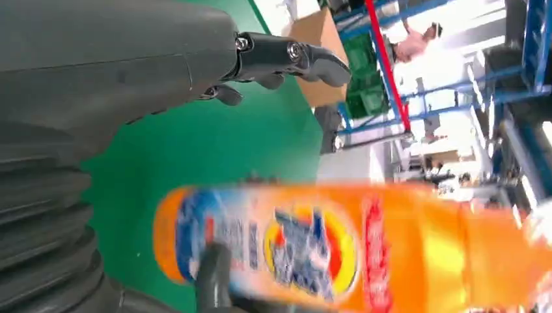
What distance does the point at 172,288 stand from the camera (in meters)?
0.391

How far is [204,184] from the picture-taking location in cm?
47.7
